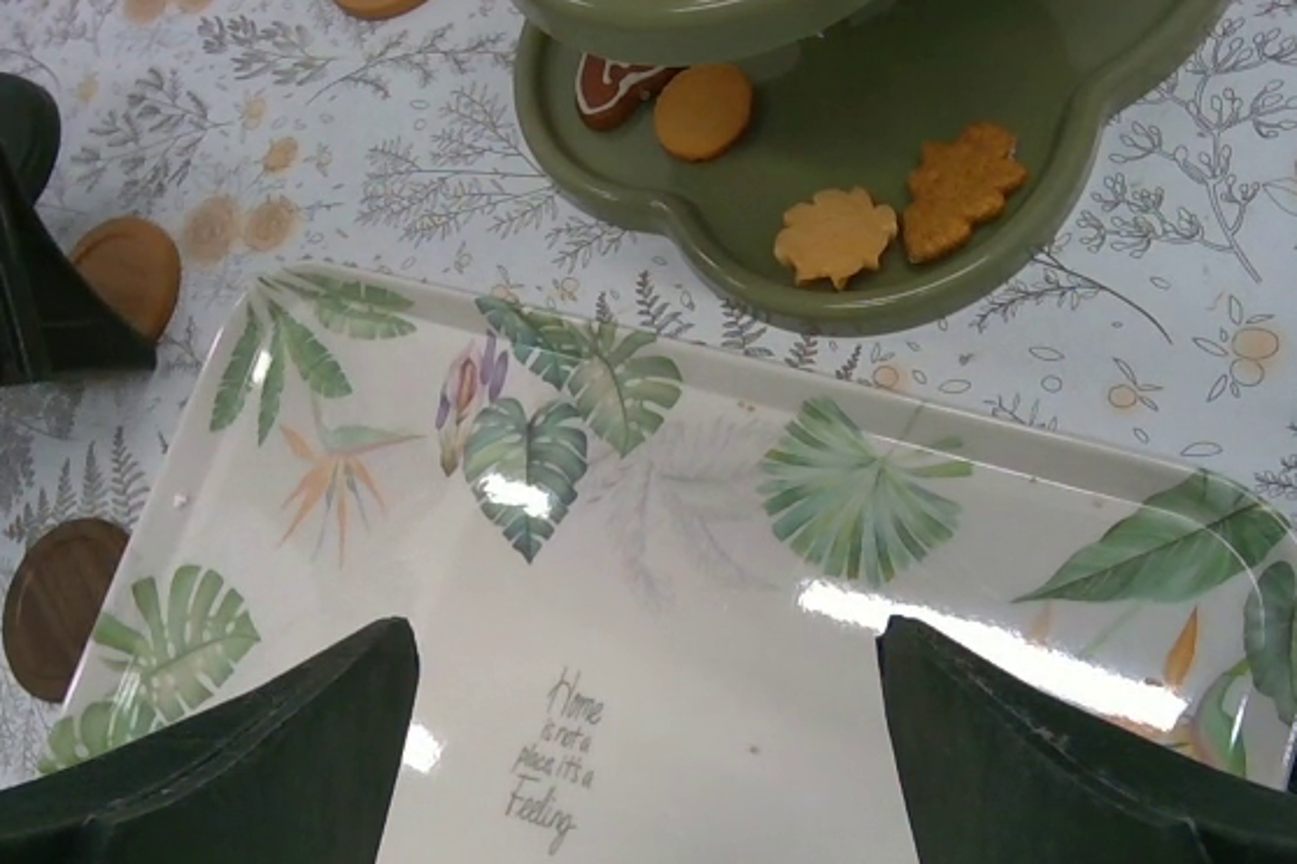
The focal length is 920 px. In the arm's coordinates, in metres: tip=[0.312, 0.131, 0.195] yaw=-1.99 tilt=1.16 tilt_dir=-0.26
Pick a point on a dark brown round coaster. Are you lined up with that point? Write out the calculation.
Dark brown round coaster: pixel (52, 608)
Spot straight below the gripper: (830, 703)
Gap right in the image ≈ -0.375 m
Gap up in the image ≈ 0.051 m
Image right, in the arm's axes = (cos(yaw), sin(yaw)) = (cos(-1.99), sin(-1.99)) = (-0.407, -0.913)
Image up, in the arm's axes = (-sin(yaw), cos(yaw)) = (0.913, -0.407)
Move = gap right × image right + gap up × image up = -0.375 × (-0.407, -0.913) + 0.051 × (0.913, -0.407) = (0.199, 0.322) m
New position = tip + move = (0.312, 0.131) + (0.199, 0.322) = (0.511, 0.453) m
Distance to move = √(0.199² + 0.322²) = 0.379 m
Lined up (within 0.02 m)? 0.379 ≥ 0.02, so no
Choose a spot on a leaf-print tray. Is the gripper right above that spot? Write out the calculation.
Leaf-print tray: pixel (646, 546)
Spot straight below the gripper: (830, 703)
Gap right in the image ≈ -0.067 m
Gap up in the image ≈ 0.059 m
Image right, in the arm's axes = (cos(yaw), sin(yaw)) = (cos(-1.99), sin(-1.99)) = (-0.407, -0.913)
Image up, in the arm's axes = (-sin(yaw), cos(yaw)) = (0.913, -0.407)
Move = gap right × image right + gap up × image up = -0.067 × (-0.407, -0.913) + 0.059 × (0.913, -0.407) = (0.081, 0.037) m
New position = tip + move = (0.312, 0.131) + (0.081, 0.037) = (0.393, 0.168) m
Distance to move = √(0.081² + 0.037²) = 0.089 m
Lined up (within 0.02 m)? 0.089 ≥ 0.02, so no
